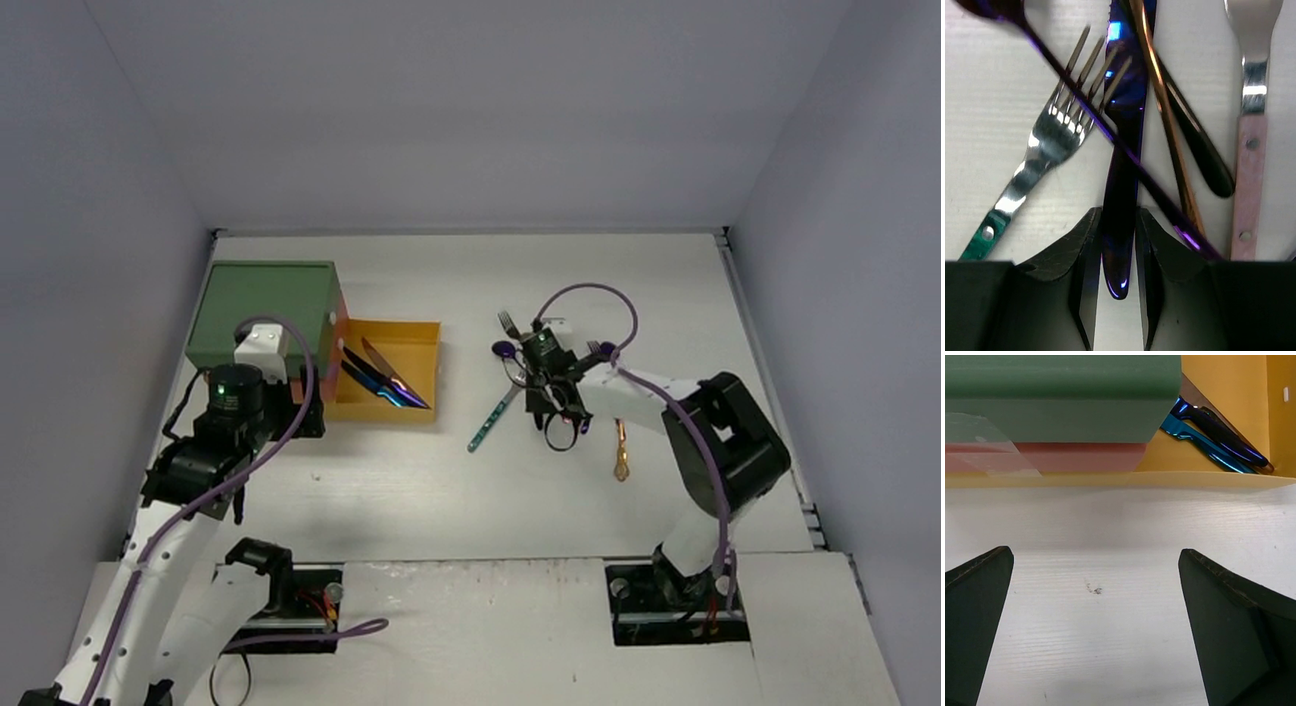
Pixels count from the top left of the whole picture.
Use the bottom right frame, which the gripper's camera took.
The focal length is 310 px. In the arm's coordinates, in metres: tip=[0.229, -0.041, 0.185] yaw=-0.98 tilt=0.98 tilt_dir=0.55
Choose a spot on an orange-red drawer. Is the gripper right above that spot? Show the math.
Orange-red drawer: pixel (1014, 457)
Where the gripper would land: (1092, 552)
Error right in the picture ~ -0.051 m
Error up in the picture ~ 0.061 m
Picture right, in the arm's axes = (cos(yaw), sin(yaw)) = (cos(-0.98), sin(-0.98)) = (0.557, -0.830)
Picture up, in the arm's axes = (-sin(yaw), cos(yaw)) = (0.830, 0.557)
Move = error right * picture right + error up * picture up = -0.051 * (0.557, -0.830) + 0.061 * (0.830, 0.557) = (0.022, 0.076) m
Target = tip + move = (0.229, -0.041) + (0.022, 0.076) = (0.251, 0.035) m
Length of the move = sqrt(0.022**2 + 0.076**2) = 0.079 m
Lined up (within 0.02 m)? 0.079 >= 0.02, so no
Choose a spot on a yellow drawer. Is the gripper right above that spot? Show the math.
Yellow drawer: pixel (1291, 417)
Where the gripper would land: (1092, 552)
Error right in the picture ~ 0.193 m
Error up in the picture ~ 0.132 m
Picture right, in the arm's axes = (cos(yaw), sin(yaw)) = (cos(-0.98), sin(-0.98)) = (0.557, -0.830)
Picture up, in the arm's axes = (-sin(yaw), cos(yaw)) = (0.830, 0.557)
Move = error right * picture right + error up * picture up = 0.193 * (0.557, -0.830) + 0.132 * (0.830, 0.557) = (0.217, -0.087) m
Target = tip + move = (0.229, -0.041) + (0.217, -0.087) = (0.446, -0.128) m
Length of the move = sqrt(0.217**2 + (-0.087)**2) = 0.234 m
Lined up (within 0.02 m)? 0.234 >= 0.02, so no
